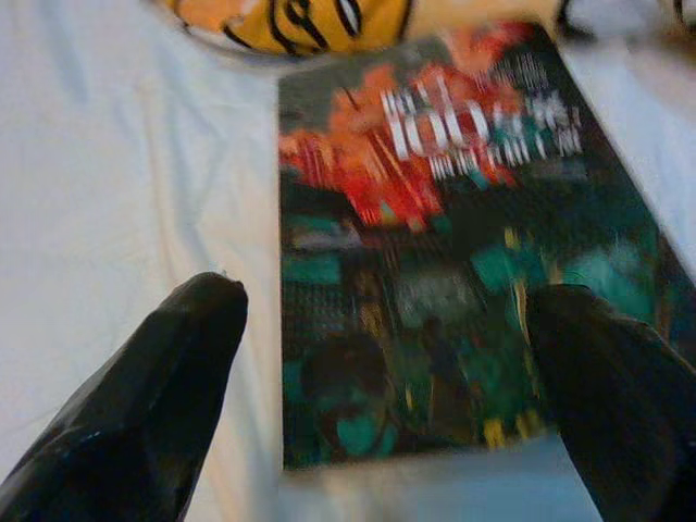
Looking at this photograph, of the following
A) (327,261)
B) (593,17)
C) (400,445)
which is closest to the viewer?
(400,445)

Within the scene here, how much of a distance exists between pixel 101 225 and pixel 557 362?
22.1 cm

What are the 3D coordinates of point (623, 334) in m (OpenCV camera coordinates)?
(0.043, 0.011, 0.071)

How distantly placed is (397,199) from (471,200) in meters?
0.03

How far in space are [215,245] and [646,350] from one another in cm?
17.6

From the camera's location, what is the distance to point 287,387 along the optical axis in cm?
15.5

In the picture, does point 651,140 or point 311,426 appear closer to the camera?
point 311,426

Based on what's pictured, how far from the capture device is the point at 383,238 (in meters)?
0.18

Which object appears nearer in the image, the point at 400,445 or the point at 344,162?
the point at 400,445

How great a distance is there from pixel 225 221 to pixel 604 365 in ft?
0.58

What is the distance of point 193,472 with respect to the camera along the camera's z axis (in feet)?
0.25

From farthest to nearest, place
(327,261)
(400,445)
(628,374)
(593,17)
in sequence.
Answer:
(593,17), (327,261), (400,445), (628,374)

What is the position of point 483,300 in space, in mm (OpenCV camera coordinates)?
(47, 13, 163)

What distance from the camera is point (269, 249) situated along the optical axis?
196mm

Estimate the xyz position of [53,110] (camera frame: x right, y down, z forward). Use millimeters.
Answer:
(-199, -103, 289)

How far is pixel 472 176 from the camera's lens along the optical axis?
0.20 m

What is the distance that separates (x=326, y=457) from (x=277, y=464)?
0.02 m

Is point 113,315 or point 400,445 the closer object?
point 400,445

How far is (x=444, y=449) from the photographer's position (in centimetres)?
13.7

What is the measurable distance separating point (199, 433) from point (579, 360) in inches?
2.65

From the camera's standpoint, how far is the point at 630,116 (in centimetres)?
22.0

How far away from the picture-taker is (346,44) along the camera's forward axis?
0.901 feet

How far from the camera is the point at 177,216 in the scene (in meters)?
0.22
